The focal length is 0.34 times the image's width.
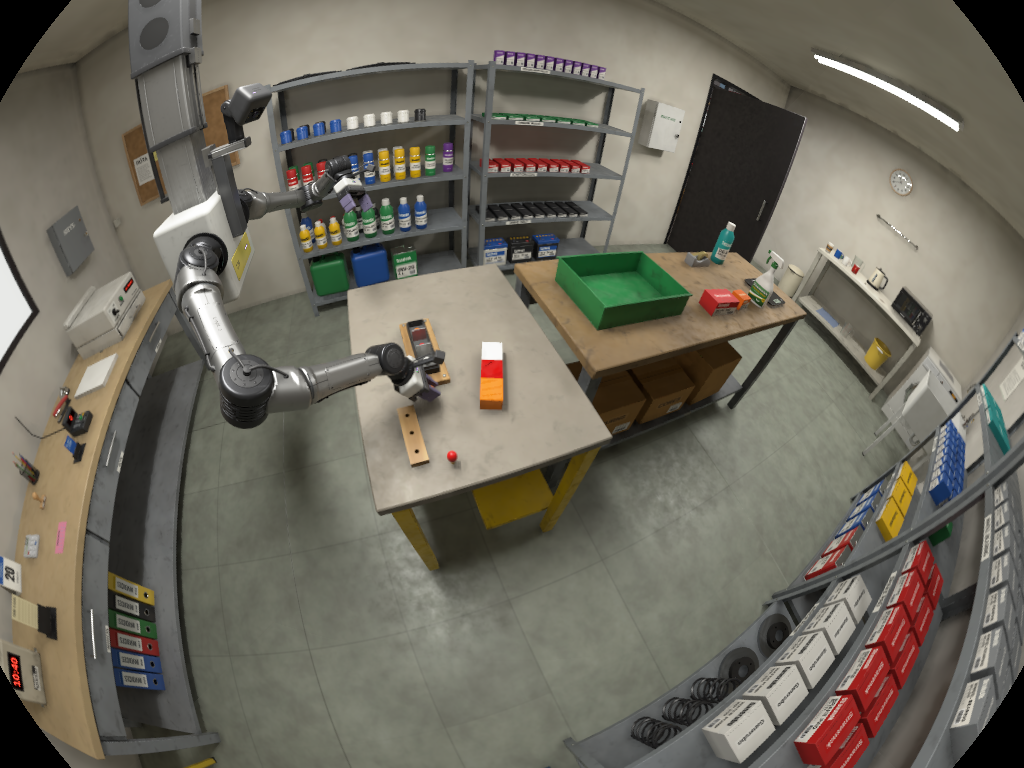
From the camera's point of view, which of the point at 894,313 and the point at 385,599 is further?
the point at 894,313

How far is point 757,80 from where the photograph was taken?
217.6cm

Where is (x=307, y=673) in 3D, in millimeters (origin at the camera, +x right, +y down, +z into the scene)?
(-841, 1191, 924)

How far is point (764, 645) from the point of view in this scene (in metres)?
0.979

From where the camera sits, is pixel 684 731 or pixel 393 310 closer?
pixel 684 731

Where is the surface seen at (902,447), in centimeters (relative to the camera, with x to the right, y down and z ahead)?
(398.5, 64.8, 194.1)

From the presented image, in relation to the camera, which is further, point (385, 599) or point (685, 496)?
point (685, 496)

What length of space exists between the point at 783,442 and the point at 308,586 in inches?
114.36

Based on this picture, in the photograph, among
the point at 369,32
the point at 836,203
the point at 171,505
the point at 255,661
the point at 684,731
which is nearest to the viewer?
the point at 684,731

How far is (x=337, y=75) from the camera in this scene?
3.987 ft

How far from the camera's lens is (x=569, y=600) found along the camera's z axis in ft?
4.215

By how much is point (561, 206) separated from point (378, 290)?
199.3 centimetres

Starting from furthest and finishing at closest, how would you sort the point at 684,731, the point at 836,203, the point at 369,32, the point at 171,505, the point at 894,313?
the point at 836,203, the point at 894,313, the point at 369,32, the point at 171,505, the point at 684,731

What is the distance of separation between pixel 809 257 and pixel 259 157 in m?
5.653

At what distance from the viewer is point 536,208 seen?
2.535 metres

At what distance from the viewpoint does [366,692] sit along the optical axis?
3.047 ft

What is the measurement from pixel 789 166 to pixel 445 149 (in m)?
2.709

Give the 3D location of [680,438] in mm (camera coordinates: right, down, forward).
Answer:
(987, 319, 1887)

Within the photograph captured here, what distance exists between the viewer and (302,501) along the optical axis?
1.441m

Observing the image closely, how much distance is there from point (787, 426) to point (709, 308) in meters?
1.572

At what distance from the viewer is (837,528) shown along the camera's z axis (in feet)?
4.449

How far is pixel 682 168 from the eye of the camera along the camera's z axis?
9.656 ft

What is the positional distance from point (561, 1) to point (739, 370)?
3.133 metres
